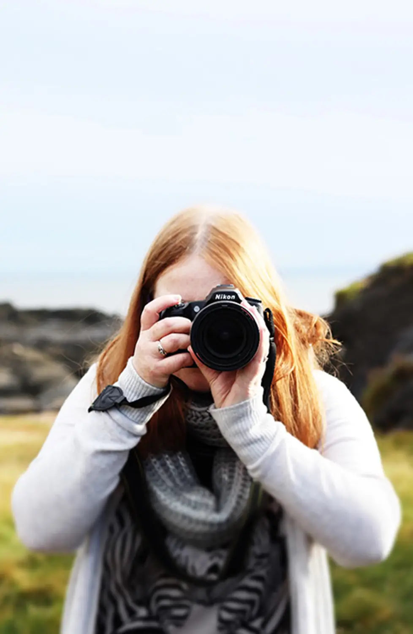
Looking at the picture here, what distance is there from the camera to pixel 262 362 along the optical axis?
1.50m

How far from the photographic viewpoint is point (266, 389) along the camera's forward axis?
5.13ft

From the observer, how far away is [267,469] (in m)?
1.45

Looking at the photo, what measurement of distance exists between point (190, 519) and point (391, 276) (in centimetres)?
558

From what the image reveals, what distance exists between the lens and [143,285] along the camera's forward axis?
168cm

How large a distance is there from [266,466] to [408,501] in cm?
235

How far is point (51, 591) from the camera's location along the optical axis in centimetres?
283

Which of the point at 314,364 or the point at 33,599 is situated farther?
the point at 33,599

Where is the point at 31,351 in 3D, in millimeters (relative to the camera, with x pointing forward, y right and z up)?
(10984, -2535, -499)

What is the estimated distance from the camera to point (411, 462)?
176 inches

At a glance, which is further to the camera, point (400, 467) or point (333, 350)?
point (400, 467)

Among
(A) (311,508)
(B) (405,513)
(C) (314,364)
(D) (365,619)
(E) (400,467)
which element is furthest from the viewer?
(E) (400,467)

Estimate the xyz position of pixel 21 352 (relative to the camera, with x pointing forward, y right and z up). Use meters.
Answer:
(10.97, -2.67, -0.52)

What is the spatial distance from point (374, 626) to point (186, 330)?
159cm

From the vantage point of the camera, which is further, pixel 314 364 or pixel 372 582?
pixel 372 582

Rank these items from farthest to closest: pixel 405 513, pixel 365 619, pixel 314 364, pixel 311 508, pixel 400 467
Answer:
pixel 400 467 → pixel 405 513 → pixel 365 619 → pixel 314 364 → pixel 311 508

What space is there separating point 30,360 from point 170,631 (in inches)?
376

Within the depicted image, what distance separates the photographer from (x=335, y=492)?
4.77 ft

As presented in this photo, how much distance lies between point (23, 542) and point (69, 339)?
333 inches

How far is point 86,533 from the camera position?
1.56 meters

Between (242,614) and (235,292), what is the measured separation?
65 cm

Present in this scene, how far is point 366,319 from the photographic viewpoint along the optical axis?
22.2 ft

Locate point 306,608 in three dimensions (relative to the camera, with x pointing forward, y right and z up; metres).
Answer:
(1.50, 0.20, -0.58)
